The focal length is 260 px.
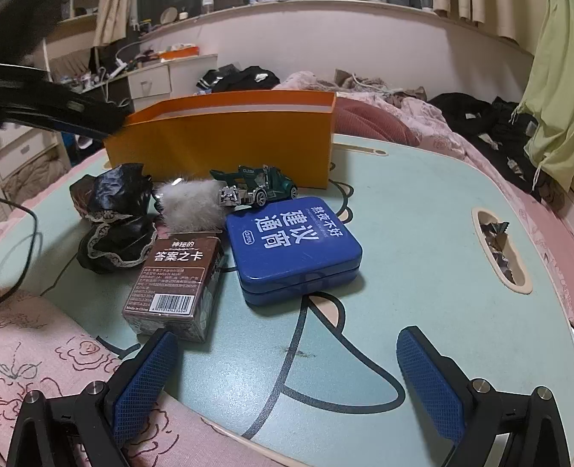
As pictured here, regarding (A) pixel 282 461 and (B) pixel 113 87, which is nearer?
(A) pixel 282 461

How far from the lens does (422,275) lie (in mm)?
144

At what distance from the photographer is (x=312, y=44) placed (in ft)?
3.657

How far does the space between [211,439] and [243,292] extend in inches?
2.85

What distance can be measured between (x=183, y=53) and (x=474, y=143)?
1565 mm

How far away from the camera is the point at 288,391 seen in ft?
0.311

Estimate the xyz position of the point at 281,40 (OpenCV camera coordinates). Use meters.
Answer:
(-0.028, -1.049, 1.155)

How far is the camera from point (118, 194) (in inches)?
5.97

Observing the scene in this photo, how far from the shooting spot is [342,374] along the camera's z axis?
100mm

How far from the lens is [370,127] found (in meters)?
0.368

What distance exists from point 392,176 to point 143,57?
1942mm

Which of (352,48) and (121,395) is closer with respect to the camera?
(121,395)

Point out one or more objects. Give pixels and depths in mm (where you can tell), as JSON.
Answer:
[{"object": "white fluff ball", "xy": [192, 208], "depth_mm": 148}, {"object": "black cable", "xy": [32, 251]}, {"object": "brown card box", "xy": [176, 283], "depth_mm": 117}, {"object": "blue tin", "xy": [293, 248], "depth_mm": 133}, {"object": "teal toy car", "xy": [256, 187], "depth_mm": 168}]

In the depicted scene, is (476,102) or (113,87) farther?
(113,87)

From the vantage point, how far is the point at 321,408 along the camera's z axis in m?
0.088

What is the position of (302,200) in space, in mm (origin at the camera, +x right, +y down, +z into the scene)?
(10, -21, 168)

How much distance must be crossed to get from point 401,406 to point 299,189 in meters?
0.177

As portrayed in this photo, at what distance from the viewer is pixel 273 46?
1.188 metres
